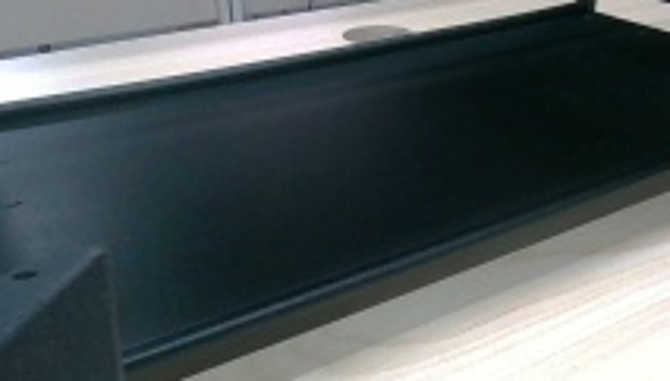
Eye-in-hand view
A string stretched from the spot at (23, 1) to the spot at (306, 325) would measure 1.508 metres.
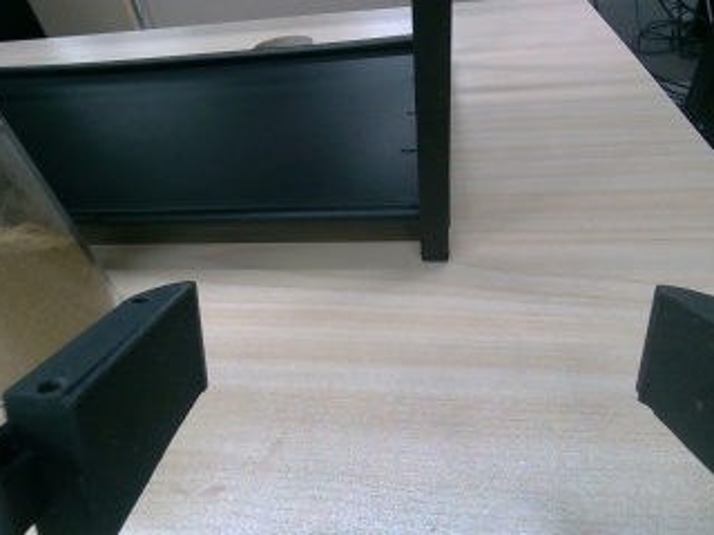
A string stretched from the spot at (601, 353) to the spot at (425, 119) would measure 0.061 metres.
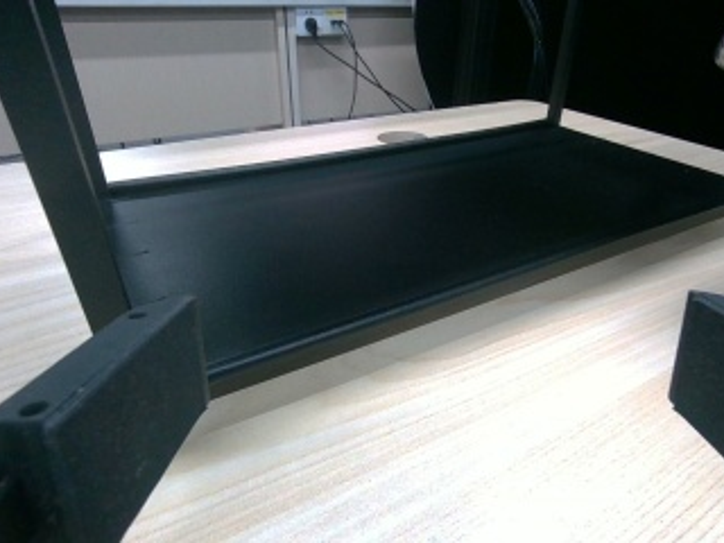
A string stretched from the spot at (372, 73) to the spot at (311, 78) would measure 0.239 metres.
